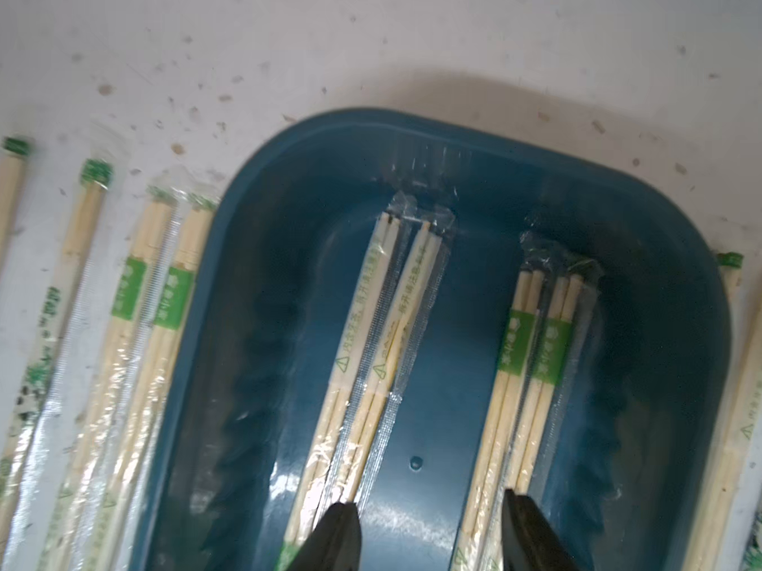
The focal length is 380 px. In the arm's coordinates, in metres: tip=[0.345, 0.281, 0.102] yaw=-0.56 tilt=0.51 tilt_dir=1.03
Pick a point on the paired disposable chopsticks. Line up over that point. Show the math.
Paired disposable chopsticks: pixel (377, 359)
Spot straight below the gripper: (427, 431)
Gap right in the image ≈ -0.024 m
Gap up in the image ≈ 0.032 m
Image right, in the arm's axes = (cos(yaw), sin(yaw)) = (cos(-0.56), sin(-0.56)) = (0.847, -0.531)
Image up, in the arm's axes = (-sin(yaw), cos(yaw)) = (0.531, 0.847)
Move = gap right × image right + gap up × image up = -0.024 × (0.847, -0.531) + 0.032 × (0.531, 0.847) = (-0.003, 0.040) m
New position = tip + move = (0.345, 0.281) + (-0.003, 0.040) = (0.342, 0.321) m
Distance to move = √((-0.003)² + 0.040²) = 0.040 m
Already lined up (within 0.02 m)? 0.040 ≥ 0.02, so no
